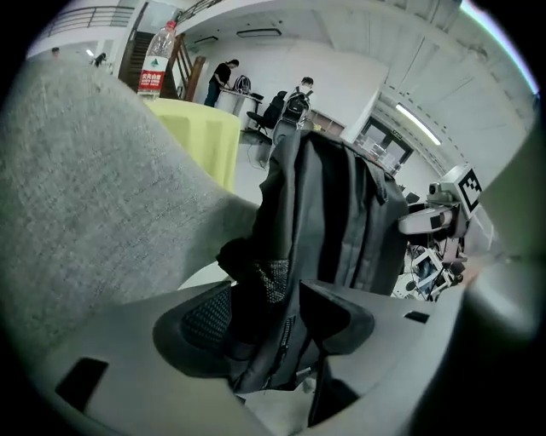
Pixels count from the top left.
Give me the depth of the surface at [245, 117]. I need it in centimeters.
I'd estimate 225.2cm.
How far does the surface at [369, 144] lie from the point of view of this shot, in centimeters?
331.5cm from the camera.
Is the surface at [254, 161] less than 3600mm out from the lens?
yes
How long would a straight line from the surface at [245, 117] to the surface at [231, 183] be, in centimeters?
About 257.2cm.
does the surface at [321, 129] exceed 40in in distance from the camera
yes
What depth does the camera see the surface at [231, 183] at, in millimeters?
Approximately 585mm.
